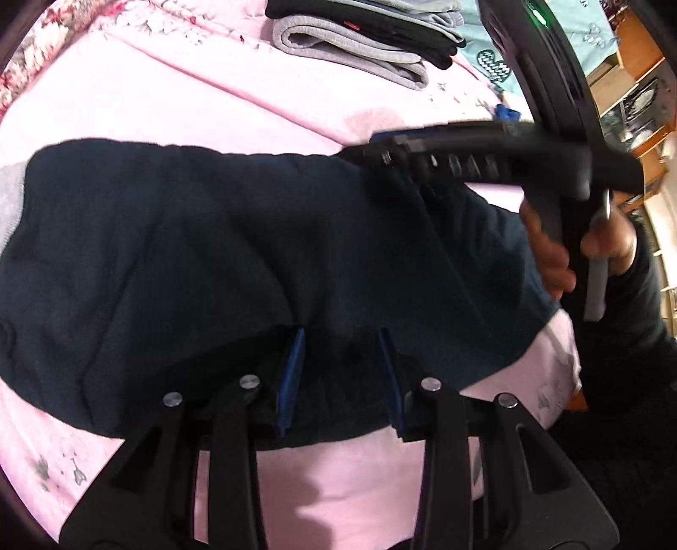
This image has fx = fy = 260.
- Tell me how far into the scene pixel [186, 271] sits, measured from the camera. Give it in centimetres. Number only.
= 9.9
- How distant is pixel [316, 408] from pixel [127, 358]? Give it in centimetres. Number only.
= 8.8
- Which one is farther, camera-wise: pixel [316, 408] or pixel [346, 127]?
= pixel [346, 127]
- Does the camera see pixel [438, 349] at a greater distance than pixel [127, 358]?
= yep
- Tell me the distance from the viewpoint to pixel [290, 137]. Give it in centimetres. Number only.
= 18.1
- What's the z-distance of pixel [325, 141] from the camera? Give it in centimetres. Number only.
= 19.6
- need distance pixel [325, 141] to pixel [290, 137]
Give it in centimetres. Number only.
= 3.1
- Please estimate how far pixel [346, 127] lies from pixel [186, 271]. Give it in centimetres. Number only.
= 18.8
